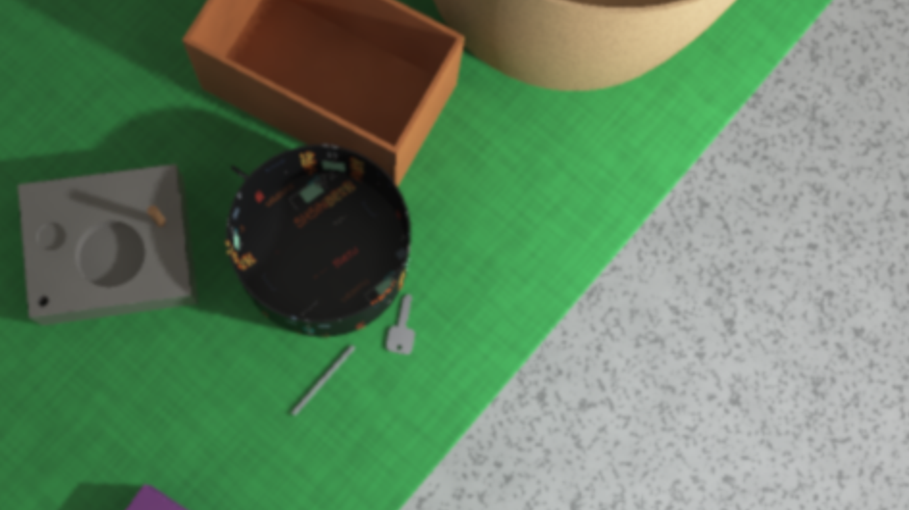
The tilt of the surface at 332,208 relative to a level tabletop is 0°.
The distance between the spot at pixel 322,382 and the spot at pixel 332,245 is 9.8 centimetres.
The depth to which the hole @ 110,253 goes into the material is 1.1 centimetres.
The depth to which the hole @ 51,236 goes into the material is 0.4 centimetres.
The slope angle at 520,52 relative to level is 83°.
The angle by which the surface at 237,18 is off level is 89°.
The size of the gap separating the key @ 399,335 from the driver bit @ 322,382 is 2.2 centimetres.
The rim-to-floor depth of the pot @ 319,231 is 5.5 centimetres.
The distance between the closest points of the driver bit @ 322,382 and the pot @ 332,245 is 0.9 centimetres.
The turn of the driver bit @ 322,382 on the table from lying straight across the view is 50°.
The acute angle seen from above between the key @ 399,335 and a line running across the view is 80°.
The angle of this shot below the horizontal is 75°.
